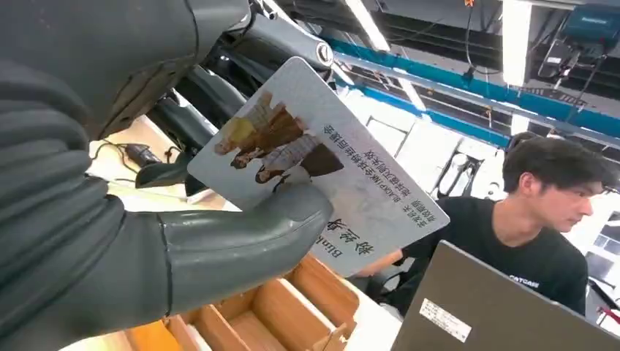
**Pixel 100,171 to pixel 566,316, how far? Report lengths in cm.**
83.0 cm.

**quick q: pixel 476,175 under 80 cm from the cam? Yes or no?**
No.

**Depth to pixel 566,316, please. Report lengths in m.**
0.357 m.

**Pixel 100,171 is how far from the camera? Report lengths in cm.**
66.8 cm.

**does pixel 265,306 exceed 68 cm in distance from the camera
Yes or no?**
No.

